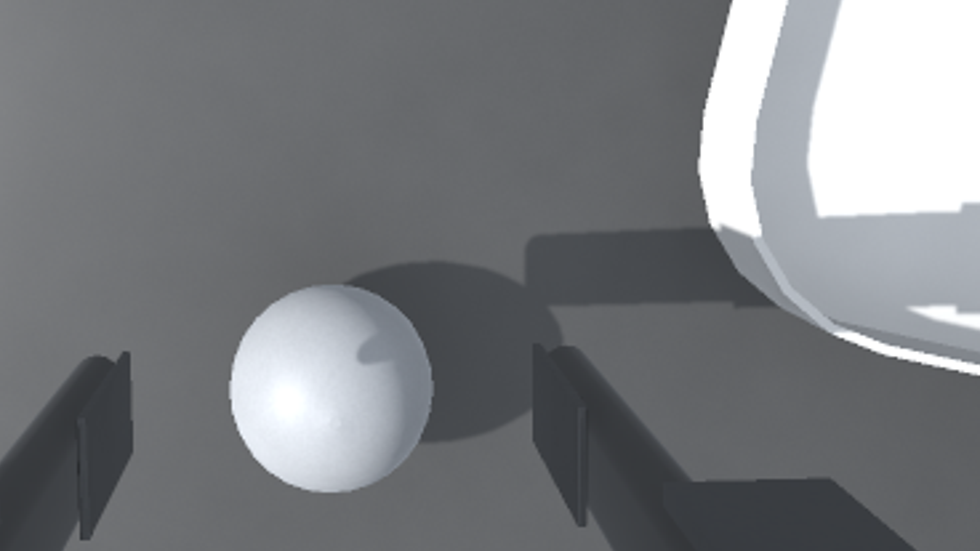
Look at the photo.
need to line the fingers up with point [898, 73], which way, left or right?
right
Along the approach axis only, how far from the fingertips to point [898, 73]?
3 inches
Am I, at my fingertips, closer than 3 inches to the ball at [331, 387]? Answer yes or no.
yes
